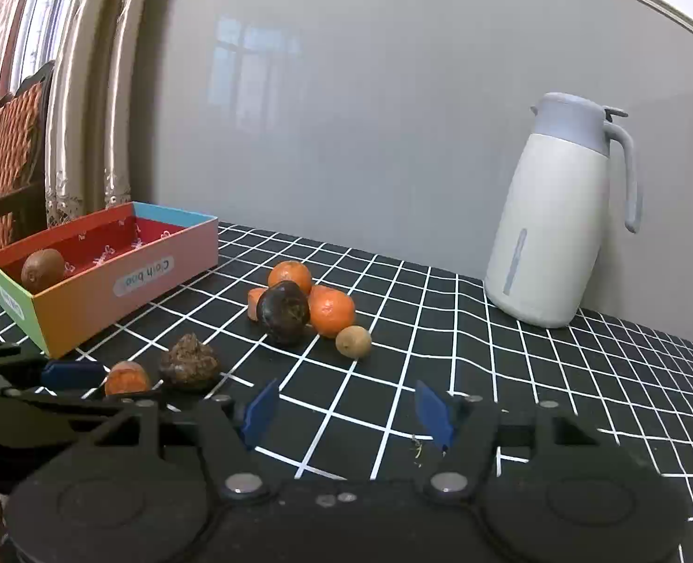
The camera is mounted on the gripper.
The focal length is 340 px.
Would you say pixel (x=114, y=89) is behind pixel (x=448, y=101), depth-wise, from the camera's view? yes
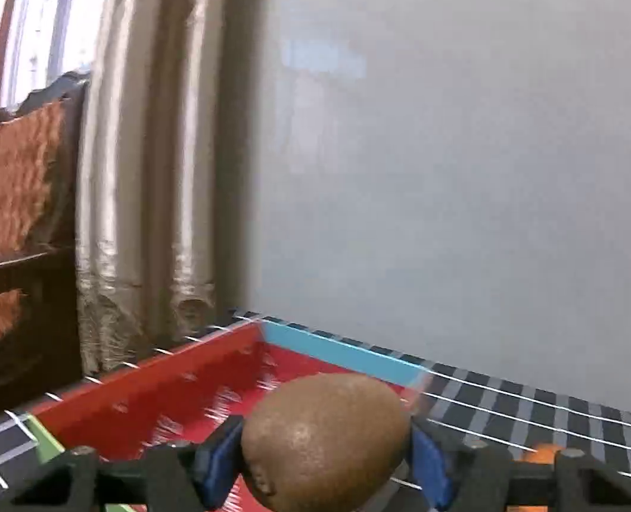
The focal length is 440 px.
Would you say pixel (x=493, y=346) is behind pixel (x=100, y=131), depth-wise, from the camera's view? no
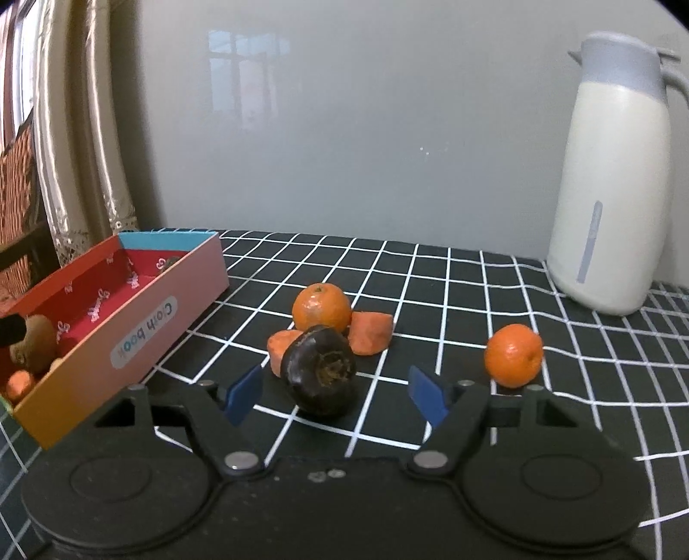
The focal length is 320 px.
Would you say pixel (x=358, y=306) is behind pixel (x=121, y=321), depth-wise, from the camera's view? yes
